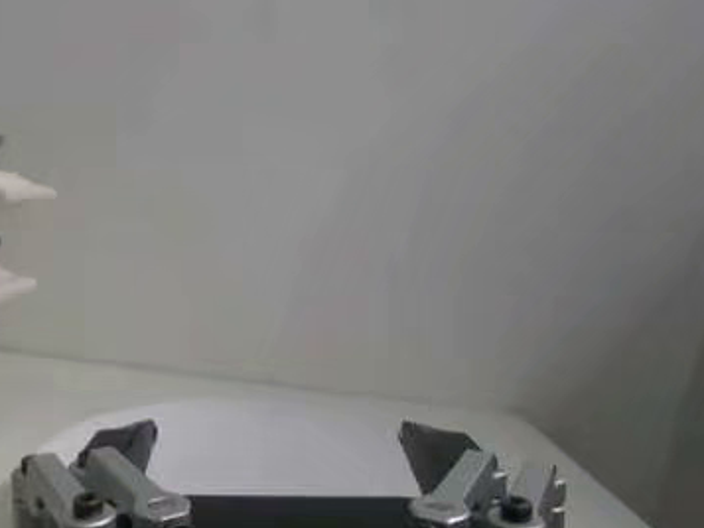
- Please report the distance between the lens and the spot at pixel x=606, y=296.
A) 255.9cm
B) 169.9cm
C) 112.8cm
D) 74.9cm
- D
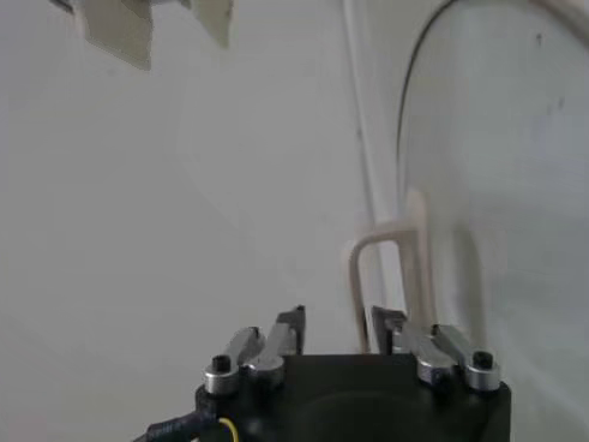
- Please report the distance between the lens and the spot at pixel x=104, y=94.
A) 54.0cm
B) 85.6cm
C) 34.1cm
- A
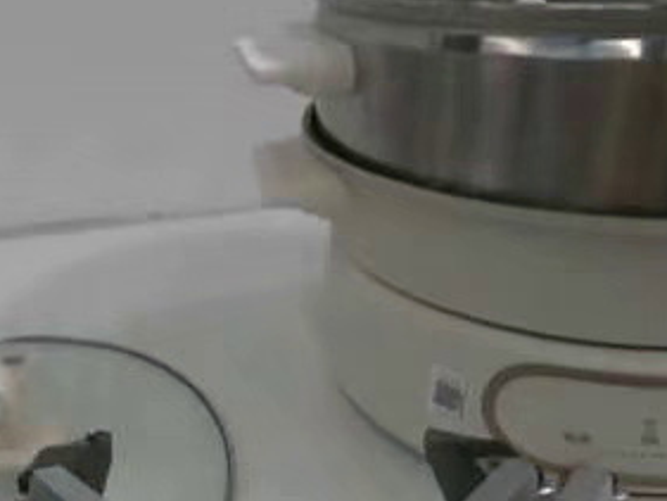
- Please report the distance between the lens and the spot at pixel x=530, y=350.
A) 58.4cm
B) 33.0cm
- B
